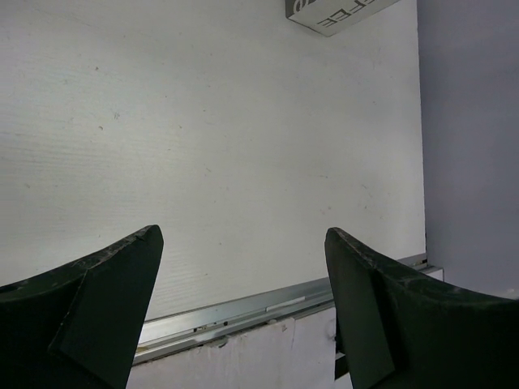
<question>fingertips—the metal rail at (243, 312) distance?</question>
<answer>27.7 centimetres.</answer>
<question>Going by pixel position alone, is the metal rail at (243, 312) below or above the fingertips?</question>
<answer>Below.</answer>
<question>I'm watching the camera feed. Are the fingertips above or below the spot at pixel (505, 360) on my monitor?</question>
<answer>Above.</answer>
